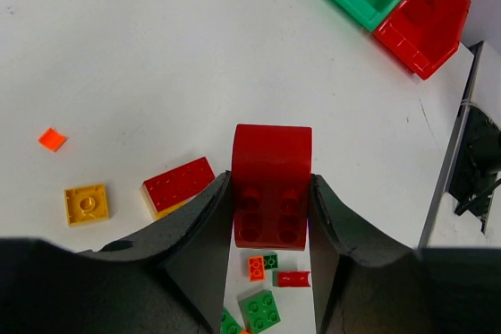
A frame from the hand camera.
[request] A lid slides in horizontally and hides the green brick near 259,309 only after hiding the yellow brick near 86,203. From which side of the image does it enter: left or right?
[reply] left
[request] With depth measured from the camera, does `depth(the red lego brick near 271,155) > depth(the green brick near 259,309)` hold?
[reply] no
[request] Excluding the object nearer the right edge of the view, which one remains, the green brick near 259,309 or the yellow brick near 86,203?
[reply] the yellow brick
[request] Under the convention that brightness falls off with distance from the lens in a depth image, which object shows up more dimly, the red lego brick near 271,155 or the green brick near 259,309?
[reply] the green brick
